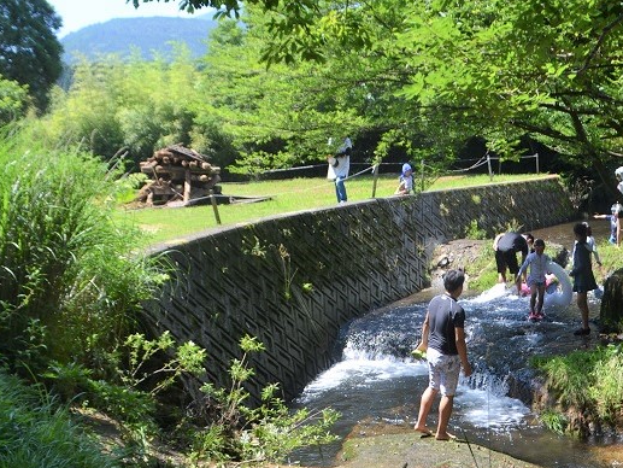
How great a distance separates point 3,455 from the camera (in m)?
4.50

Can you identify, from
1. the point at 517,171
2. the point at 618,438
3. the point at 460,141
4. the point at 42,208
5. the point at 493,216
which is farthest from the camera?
the point at 517,171

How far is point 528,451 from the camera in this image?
27.4 feet

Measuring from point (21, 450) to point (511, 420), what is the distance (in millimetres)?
6186

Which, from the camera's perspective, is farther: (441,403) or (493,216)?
(493,216)

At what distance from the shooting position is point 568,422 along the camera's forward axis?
8.81m

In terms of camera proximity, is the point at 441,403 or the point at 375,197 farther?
the point at 375,197

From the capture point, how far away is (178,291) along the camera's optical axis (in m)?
9.29

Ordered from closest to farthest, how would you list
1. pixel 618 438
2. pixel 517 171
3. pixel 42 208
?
pixel 42 208 → pixel 618 438 → pixel 517 171

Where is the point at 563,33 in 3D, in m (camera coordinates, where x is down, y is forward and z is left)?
(-1.53, 6.27, -1.92)

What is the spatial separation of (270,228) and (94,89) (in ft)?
77.4

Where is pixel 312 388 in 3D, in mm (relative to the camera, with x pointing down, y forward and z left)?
(2138, 11422, -23)

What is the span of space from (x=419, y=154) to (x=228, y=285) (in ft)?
9.79

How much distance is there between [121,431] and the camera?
6.42 metres

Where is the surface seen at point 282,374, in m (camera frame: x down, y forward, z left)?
(1.89, 11.16, 0.38)

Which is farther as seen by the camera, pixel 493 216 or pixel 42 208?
pixel 493 216

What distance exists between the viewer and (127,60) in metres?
42.2

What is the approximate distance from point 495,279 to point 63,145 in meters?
9.49

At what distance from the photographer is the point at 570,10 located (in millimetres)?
6099

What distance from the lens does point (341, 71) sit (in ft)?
32.2

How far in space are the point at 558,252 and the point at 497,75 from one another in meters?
9.33

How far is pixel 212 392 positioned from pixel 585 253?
5.81m

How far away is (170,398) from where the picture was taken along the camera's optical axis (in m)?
8.20
